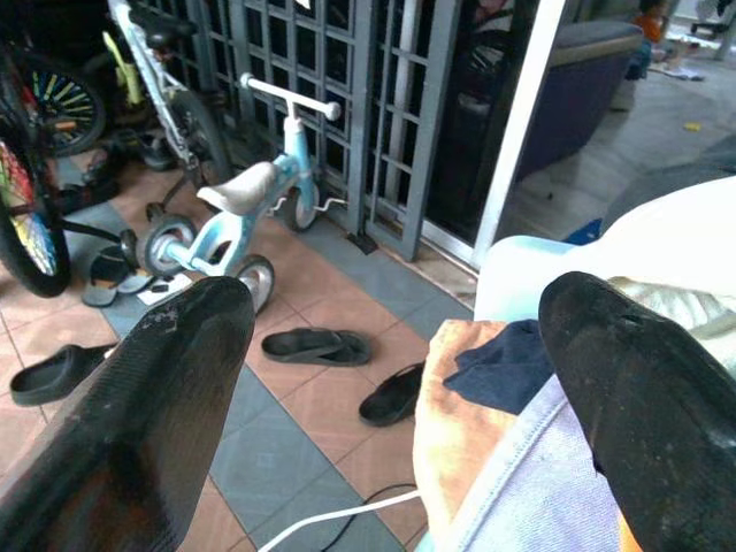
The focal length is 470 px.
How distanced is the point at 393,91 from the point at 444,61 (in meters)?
0.19

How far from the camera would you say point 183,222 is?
3.992ft

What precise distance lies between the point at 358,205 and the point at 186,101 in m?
0.55

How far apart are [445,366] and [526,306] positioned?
0.433ft

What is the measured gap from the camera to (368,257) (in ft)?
4.46

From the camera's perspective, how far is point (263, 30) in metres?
1.29

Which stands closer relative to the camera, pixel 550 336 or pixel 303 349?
pixel 550 336

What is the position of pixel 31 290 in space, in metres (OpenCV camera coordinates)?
(-0.779, 0.037, 1.076)

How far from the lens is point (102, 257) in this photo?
4.072ft

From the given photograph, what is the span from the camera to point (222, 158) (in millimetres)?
1246

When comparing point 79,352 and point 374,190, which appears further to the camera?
point 374,190

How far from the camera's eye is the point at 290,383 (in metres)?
1.05

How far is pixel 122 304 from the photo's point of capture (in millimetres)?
1176

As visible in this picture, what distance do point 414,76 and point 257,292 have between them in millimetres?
649

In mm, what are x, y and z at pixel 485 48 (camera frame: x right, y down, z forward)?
(275, -525, 1076)

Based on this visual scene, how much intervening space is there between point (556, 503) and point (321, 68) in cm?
121.1

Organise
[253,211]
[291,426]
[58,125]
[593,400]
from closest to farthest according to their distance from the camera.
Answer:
[593,400]
[291,426]
[253,211]
[58,125]

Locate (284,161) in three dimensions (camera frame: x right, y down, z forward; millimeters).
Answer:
(-223, -303, 1249)

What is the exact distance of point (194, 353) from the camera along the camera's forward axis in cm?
7.0

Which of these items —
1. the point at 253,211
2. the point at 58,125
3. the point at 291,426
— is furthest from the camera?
the point at 58,125

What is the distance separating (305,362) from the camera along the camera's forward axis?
108.7 cm

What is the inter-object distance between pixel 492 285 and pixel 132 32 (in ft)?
4.38

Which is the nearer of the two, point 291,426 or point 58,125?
point 291,426
